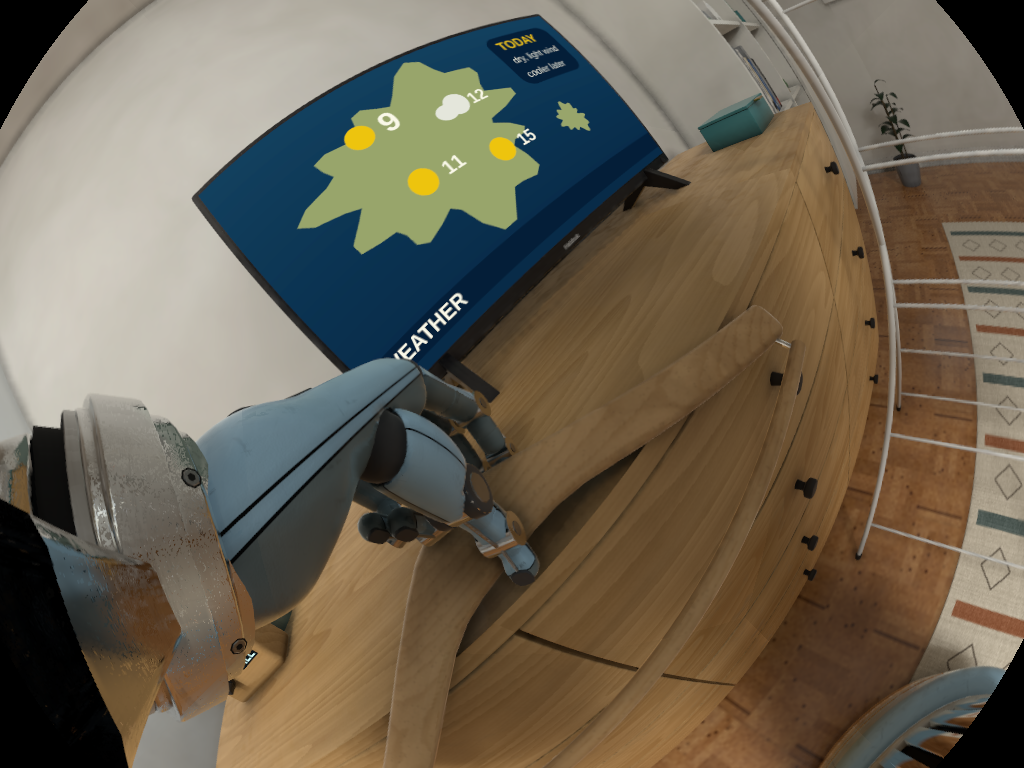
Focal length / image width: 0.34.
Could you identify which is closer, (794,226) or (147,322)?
(794,226)

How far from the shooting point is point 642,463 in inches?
7.16

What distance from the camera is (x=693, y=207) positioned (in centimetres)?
39.8

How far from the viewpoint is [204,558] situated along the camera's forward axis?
0.033 m

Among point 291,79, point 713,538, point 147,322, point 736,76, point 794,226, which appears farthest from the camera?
point 736,76

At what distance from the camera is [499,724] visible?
0.548 feet

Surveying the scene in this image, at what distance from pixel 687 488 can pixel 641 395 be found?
82 mm

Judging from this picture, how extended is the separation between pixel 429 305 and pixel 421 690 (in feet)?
1.287

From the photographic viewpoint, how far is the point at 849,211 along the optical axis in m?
0.449

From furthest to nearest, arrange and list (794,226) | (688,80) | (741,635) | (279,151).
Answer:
1. (688,80)
2. (741,635)
3. (279,151)
4. (794,226)

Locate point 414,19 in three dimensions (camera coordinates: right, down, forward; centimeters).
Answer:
(-23.8, -89.1, 47.5)

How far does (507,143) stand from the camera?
0.430 m

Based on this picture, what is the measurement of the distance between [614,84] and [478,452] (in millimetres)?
1082

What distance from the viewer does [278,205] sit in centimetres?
31.9

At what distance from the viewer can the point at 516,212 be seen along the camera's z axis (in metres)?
0.448

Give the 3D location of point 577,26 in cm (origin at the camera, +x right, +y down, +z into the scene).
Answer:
(20.5, -112.1, 64.7)

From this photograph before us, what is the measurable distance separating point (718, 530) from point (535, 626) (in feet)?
0.568

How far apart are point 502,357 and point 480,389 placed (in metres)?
0.095

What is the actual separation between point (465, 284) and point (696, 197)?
1.232 ft

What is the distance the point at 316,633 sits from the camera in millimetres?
251

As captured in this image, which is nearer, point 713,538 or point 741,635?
point 713,538

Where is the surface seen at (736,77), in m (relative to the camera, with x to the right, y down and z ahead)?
(0.620, -0.847, 0.531)
